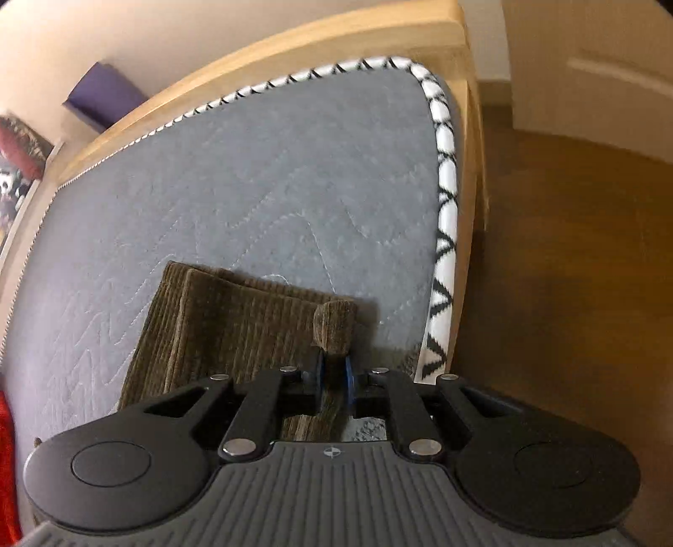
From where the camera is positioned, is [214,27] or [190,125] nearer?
[190,125]

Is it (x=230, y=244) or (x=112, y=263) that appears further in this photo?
(x=112, y=263)

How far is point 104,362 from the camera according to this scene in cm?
26.8

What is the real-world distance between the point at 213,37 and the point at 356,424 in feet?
3.105

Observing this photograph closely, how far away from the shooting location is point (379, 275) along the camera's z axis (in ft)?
0.581

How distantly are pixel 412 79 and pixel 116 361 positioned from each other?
0.391 m

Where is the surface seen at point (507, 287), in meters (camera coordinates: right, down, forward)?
(0.351, 0.007, 0.579)

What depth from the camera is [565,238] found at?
0.551 meters

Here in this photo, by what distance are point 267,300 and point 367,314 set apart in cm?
6.2

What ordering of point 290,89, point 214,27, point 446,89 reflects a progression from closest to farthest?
point 446,89 → point 290,89 → point 214,27

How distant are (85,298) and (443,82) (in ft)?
1.663

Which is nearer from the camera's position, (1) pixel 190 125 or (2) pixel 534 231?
(1) pixel 190 125

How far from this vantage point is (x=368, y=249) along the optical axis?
18.6 cm

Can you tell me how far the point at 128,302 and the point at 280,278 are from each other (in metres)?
0.199

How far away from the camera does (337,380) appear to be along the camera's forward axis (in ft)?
0.451

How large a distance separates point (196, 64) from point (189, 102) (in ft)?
1.778

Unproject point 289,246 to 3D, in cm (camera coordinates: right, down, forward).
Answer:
(-3.2, -2.6, 21.3)

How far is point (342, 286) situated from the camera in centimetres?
18.5

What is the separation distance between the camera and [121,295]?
0.960 ft

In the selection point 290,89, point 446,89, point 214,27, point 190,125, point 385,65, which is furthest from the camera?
point 214,27

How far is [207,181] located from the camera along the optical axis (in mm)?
296

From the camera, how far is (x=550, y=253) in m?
0.557

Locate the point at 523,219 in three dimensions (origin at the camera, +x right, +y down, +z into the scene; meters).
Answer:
(0.421, -0.145, 0.607)
